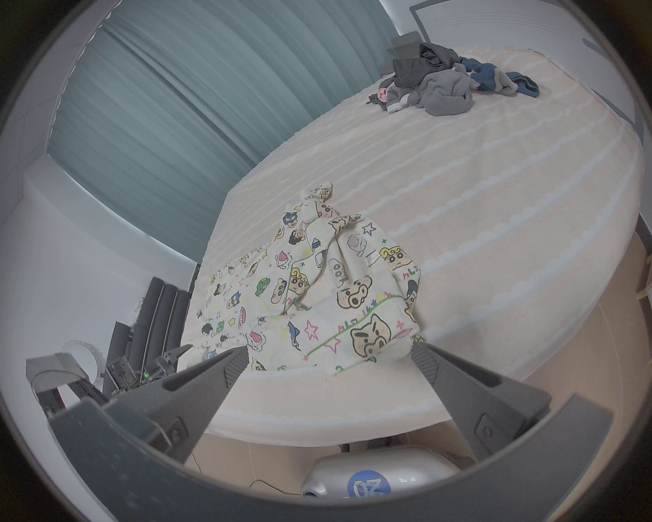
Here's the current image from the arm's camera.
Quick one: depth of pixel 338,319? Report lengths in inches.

8 in

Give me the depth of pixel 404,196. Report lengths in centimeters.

29 cm

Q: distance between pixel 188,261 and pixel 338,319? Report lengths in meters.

2.68 m

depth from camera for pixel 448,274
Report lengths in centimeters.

19 cm

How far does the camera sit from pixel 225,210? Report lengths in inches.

40 in

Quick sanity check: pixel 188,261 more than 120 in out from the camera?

nope

